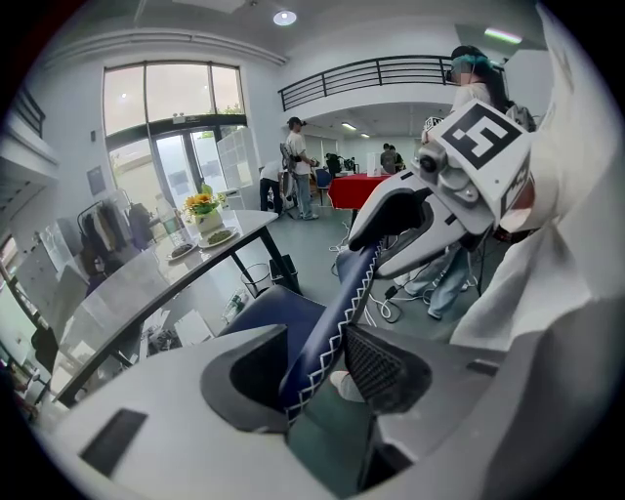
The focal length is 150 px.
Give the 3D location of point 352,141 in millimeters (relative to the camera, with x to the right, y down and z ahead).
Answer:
(1670, -4865, 5544)

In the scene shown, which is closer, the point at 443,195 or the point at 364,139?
the point at 443,195

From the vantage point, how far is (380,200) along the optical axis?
15.3cm

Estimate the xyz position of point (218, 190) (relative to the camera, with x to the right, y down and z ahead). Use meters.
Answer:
(-2.493, -1.555, 3.278)

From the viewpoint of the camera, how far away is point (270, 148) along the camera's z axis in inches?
151.83

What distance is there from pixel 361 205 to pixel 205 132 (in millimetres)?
4161

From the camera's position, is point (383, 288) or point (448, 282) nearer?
point (448, 282)

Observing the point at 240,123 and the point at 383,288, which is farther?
the point at 240,123

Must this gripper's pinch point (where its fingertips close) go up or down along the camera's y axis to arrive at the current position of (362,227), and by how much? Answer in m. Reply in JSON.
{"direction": "up", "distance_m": 0.080}

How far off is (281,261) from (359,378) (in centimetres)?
67.2

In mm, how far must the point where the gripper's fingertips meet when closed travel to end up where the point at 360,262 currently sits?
69

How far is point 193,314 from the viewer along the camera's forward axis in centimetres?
97.3

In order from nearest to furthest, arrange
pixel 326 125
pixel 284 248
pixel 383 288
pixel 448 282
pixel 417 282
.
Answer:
pixel 448 282 → pixel 417 282 → pixel 383 288 → pixel 284 248 → pixel 326 125

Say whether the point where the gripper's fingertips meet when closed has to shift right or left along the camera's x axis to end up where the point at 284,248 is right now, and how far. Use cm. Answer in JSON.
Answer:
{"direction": "left", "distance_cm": 39.5}

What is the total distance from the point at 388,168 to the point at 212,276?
487.6cm

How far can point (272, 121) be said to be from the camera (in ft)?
11.918

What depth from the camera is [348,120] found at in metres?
3.853

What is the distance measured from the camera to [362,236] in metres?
0.162

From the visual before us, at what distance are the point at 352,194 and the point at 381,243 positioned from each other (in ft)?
4.539

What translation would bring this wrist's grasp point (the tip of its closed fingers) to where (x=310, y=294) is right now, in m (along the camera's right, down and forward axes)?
(-0.044, 0.315, 1.095)

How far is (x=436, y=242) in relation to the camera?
105 millimetres

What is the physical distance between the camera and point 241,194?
2.630 meters

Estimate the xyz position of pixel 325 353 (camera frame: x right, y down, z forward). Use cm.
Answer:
(0.8, 7.6, 9.6)

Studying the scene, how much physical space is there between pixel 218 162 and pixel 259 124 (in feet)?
5.451

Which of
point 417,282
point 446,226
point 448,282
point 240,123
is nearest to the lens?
point 446,226

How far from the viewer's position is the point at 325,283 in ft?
4.224

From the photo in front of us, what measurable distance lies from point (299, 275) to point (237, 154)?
2882mm
